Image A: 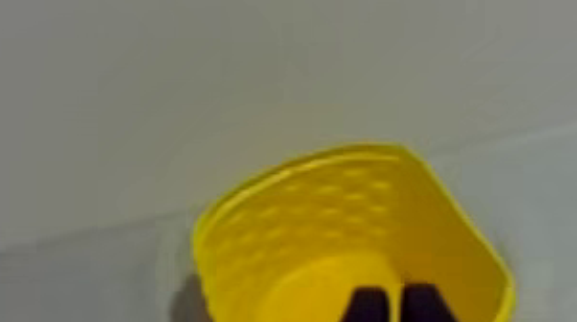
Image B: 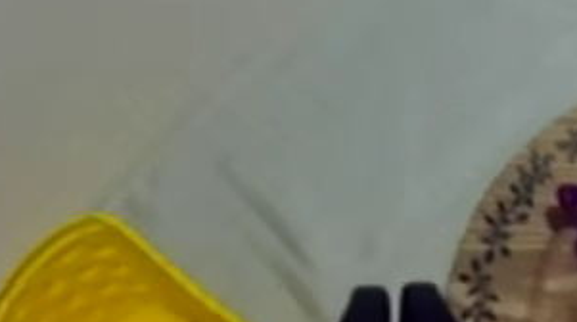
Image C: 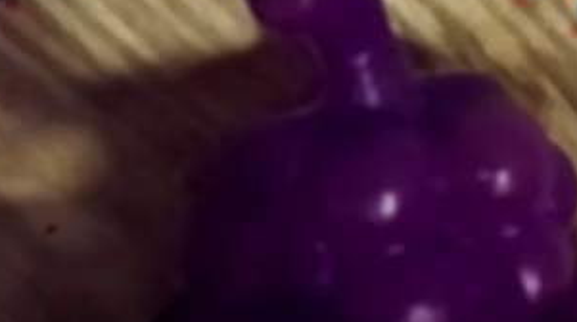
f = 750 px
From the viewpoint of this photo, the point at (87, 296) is 15 centimetres away.
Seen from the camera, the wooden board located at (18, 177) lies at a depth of 14 centimetres.
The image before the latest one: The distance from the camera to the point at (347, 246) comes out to 50 centimetres.
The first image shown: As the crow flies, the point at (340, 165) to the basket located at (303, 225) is 6 centimetres.
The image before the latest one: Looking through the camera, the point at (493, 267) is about 45 centimetres away.
